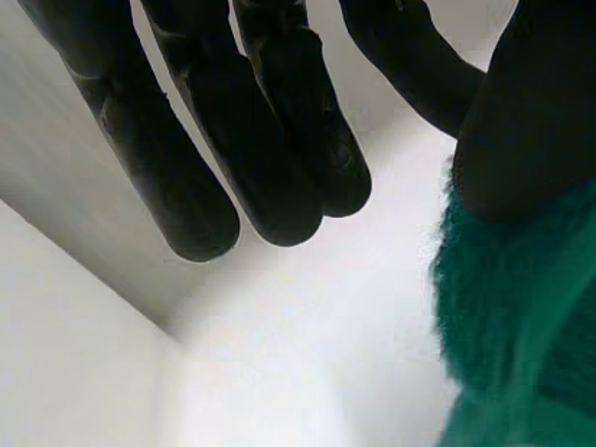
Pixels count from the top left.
**Question:** Any idea how far point x=46, y=142 is from point x=132, y=189 (cm)?
**Answer:** 9.2 centimeters

**Question:** Is point x=323, y=15 less than 110 centimeters from the camera?
**Answer:** yep

**Question:** camera to point x=132, y=189 distance pls
In cm, please.
**Answer:** 62.0 centimeters

**Question:** Can you measure point x=276, y=369 to point x=48, y=183 (cm)?
**Answer:** 33.4 centimeters

**Question:** Straight-line distance, point x=323, y=15 to point x=370, y=258 (cm)?
**Answer:** 27.8 centimeters

**Question:** Is it point x=48, y=183 or point x=276, y=369 that's farther from the camera?
**Answer:** point x=48, y=183

**Question:** What is the depth value of point x=413, y=144 (cm)?
**Answer:** 55.5 centimeters

**Question:** Which one is closer to the lens, point x=370, y=258 or point x=46, y=142, in this image?
**Answer:** point x=370, y=258

